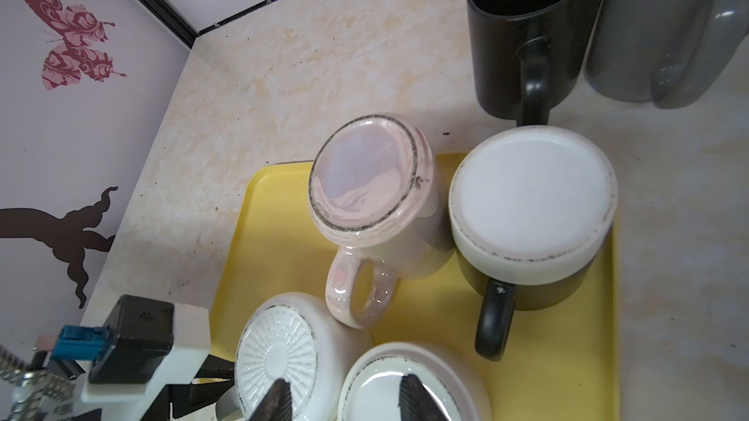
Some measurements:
### Taking the black mug at pixel (528,36) as zero, is the gripper's sideways error toward the camera's right or left? Answer in JSON.
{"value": "left"}

### Pushing the white mug at pixel (296,345) in a straight line until it touches the black mug at pixel (528,36): which way does the white mug at pixel (296,345) travel in the camera's view, right or left? Answer in JSON.
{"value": "right"}

